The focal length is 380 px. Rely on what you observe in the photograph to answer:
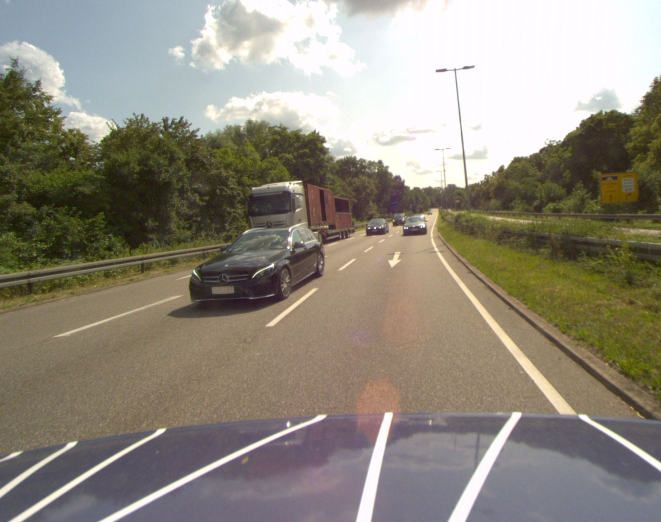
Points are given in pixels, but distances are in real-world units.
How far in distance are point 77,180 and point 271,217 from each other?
26.3 feet

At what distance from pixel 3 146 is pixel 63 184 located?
7.86ft

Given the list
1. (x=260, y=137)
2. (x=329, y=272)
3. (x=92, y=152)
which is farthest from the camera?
(x=260, y=137)

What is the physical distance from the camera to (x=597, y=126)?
5496cm

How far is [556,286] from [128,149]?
2294 cm

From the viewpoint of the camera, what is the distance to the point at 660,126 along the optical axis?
2618 centimetres

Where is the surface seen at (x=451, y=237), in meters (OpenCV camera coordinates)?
(7.12, -1.37, 21.01)

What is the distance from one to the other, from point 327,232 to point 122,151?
12.4 metres

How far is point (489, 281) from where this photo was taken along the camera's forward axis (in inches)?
319

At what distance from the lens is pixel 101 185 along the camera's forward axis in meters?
18.2

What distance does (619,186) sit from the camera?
80.8ft

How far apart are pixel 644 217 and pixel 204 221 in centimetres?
2701

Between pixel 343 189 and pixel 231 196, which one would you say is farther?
pixel 343 189

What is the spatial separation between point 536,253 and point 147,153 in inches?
759

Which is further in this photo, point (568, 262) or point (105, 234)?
point (105, 234)

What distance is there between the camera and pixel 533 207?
51885mm

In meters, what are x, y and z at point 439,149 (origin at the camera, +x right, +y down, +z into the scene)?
(15.28, -15.44, 49.38)

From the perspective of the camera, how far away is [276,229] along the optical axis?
2004 cm

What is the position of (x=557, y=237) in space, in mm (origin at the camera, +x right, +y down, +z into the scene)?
(5693, -556, 8645)

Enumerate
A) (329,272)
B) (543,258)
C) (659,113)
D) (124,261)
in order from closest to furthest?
(543,258) < (329,272) < (124,261) < (659,113)

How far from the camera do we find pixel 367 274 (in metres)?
11.3

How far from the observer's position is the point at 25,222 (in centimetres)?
1546

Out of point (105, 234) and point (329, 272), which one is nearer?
point (329, 272)
